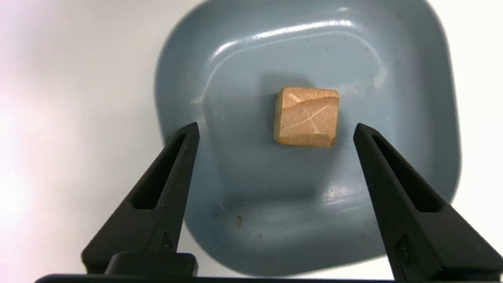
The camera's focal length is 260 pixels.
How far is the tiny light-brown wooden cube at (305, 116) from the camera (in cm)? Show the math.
Real size ≈ 2.6 cm
Edge pixels: (303, 145), (308, 88)
Size in pixels = √((308 − 303)² + (145 − 88)²) = 57 px
Distance from the camera = focal length × real size / size in pixels = 260 × 2.6 / 57 = 11.9 cm
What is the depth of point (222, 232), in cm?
13.9
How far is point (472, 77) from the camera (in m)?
0.15
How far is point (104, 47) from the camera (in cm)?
13.9
